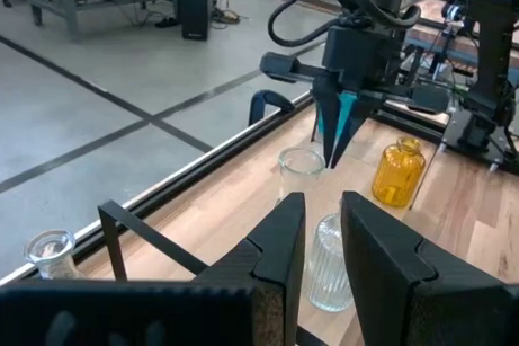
Does the yellow vase at pixel (402, 161) lie on the left-hand or right-hand side of the gripper? Tell me briefly. I'd say right.
If the gripper moves 30 inches in the direction it points, is it still short of the yellow vase at pixel (402, 161), or not? True or false? False
